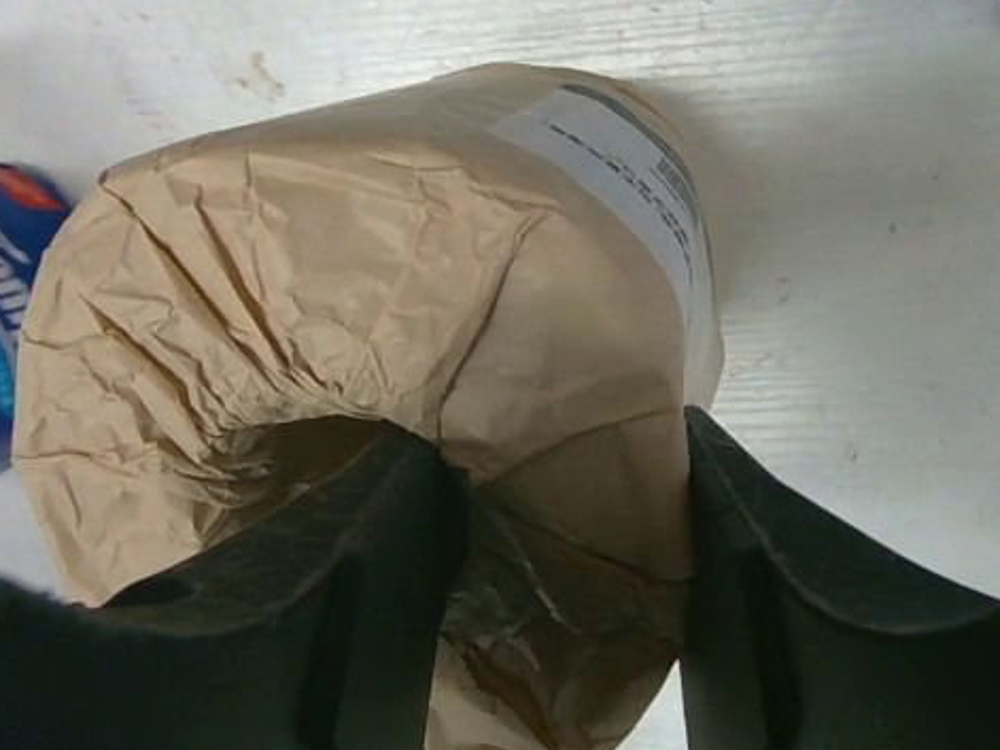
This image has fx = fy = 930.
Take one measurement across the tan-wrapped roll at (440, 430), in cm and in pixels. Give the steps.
Real span ≈ 9.2 cm
Edges: (19, 370), (686, 466)
Apparent span = √((686 − 19)² + (466 − 370)²) = 674 px
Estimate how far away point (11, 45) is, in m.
0.314
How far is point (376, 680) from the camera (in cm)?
8.6
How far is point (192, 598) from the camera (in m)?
0.070
